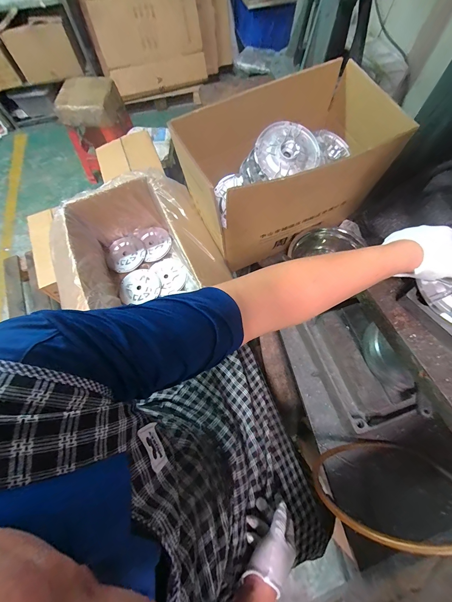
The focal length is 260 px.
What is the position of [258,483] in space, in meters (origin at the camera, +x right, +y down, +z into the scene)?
(0.067, 0.377, 0.534)

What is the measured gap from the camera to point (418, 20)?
1091mm

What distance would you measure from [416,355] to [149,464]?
36.6 centimetres

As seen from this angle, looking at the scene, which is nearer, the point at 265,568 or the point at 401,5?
the point at 265,568

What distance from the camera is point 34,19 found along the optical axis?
5.040ft

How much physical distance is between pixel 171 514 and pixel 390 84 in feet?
5.53

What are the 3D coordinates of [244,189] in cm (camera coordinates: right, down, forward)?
(3.6, -22.0, 50.9)

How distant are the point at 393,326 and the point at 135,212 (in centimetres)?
78.1

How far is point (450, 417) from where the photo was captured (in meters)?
0.35

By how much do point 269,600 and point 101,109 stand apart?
1.85m

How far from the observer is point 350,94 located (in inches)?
25.27

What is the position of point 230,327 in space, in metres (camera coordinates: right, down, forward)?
(0.005, 0.030, 0.297)

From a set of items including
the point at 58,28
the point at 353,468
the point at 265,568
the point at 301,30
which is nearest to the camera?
the point at 265,568

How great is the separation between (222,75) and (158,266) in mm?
1880

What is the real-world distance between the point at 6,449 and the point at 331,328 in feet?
2.01

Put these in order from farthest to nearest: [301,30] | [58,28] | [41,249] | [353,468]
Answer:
[58,28] > [41,249] > [301,30] > [353,468]

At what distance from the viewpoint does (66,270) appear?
0.67 meters

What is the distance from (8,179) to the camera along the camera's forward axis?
1884 millimetres

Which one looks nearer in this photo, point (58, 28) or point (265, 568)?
point (265, 568)

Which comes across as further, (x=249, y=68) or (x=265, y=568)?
(x=249, y=68)

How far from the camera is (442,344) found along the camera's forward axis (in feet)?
1.20

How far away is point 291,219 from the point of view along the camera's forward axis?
65.7 cm

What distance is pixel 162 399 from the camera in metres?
0.53
